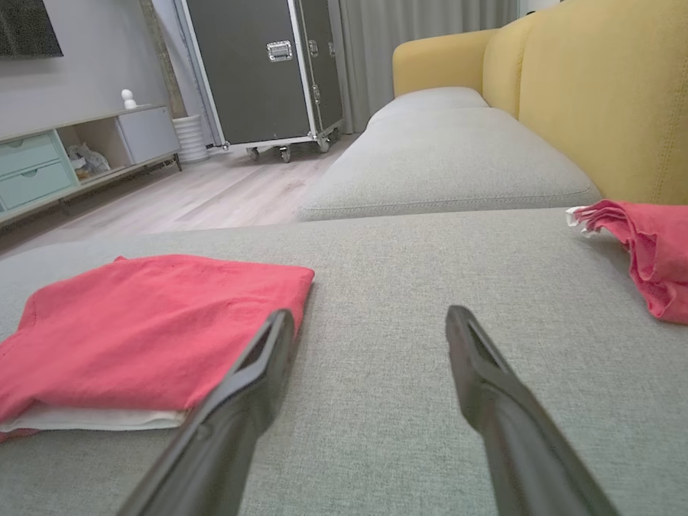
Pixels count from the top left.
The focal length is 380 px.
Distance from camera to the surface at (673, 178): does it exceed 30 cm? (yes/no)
Yes
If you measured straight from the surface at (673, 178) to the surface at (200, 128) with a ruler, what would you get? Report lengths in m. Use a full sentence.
Measured point to point, the surface at (673, 178) and the surface at (200, 128) are 3.463 m apart.
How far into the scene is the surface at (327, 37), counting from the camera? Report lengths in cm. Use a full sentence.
The surface at (327, 37) has a depth from the camera of 303.0 cm.
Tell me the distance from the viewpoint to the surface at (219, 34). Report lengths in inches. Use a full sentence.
From the viewpoint of this photo, the surface at (219, 34) is 99.5 in away.
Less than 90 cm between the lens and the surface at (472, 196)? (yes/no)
Yes
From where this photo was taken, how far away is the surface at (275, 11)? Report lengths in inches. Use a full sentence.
From where the picture was taken, the surface at (275, 11) is about 94.4 in away.
